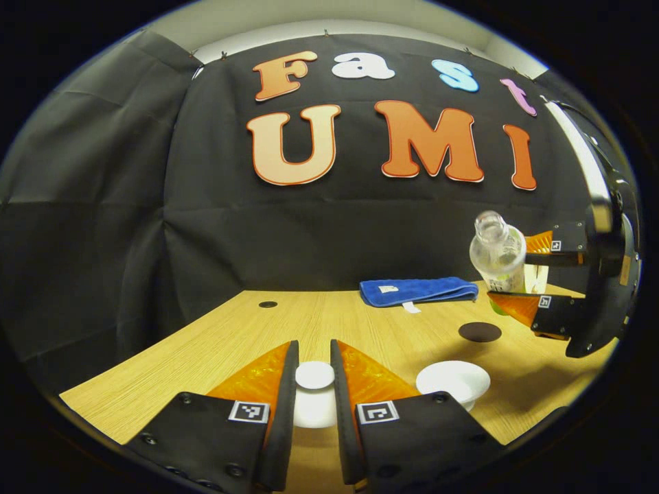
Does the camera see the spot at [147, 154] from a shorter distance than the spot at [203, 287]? Yes
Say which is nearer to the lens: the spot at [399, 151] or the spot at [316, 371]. The spot at [316, 371]
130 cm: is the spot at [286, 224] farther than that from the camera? No
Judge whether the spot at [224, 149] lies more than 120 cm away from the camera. No
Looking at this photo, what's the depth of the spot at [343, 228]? 69.6 cm
